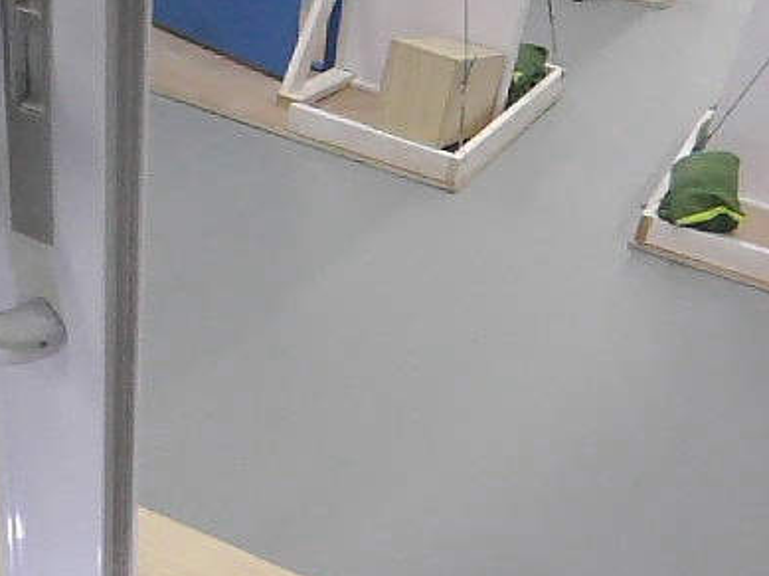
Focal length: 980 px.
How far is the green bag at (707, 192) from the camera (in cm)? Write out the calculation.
Actual span ~ 18.4 cm
Opposite edges: (667, 192), (738, 192)
Span in pixels = 738 - 667 = 71 px
Distance = focal length * actual span / span in pixels = 980 * 18.4 / 71 = 254.0 cm
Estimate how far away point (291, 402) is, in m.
1.766
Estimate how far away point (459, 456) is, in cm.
172.2
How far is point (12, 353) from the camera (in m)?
0.485
